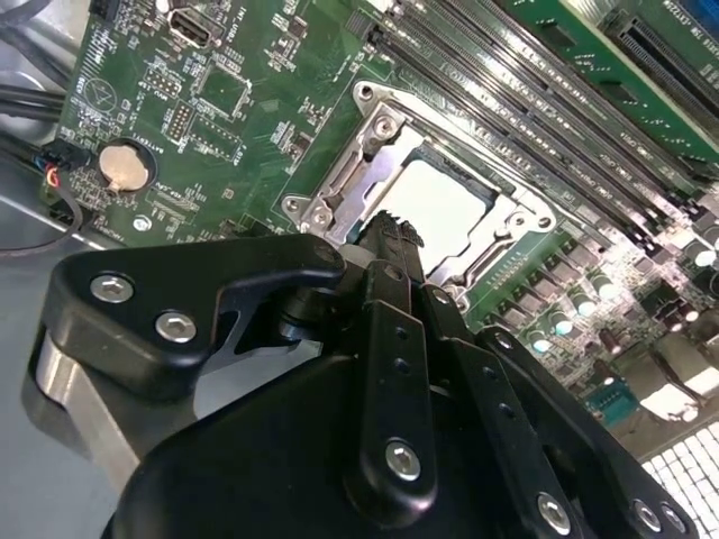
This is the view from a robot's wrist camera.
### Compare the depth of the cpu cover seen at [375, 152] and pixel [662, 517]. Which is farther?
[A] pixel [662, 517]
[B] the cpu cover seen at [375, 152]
B

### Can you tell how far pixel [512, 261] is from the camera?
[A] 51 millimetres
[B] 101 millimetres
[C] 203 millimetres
C

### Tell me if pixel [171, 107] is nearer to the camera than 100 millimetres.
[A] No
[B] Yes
A

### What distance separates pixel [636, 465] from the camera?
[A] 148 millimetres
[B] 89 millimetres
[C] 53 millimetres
B

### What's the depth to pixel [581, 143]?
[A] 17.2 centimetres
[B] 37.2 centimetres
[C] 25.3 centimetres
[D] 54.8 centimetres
A

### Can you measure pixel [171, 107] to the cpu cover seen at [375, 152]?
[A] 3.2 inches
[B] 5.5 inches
A

